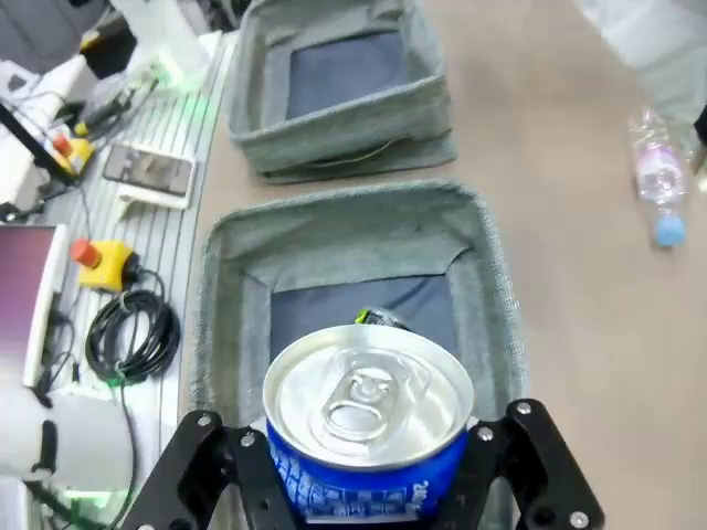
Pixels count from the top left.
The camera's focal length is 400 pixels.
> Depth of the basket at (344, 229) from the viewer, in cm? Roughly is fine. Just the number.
34
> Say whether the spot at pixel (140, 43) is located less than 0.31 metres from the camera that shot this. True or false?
False
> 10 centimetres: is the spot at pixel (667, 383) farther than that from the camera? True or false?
True
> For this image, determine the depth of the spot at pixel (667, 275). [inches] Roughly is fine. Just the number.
12
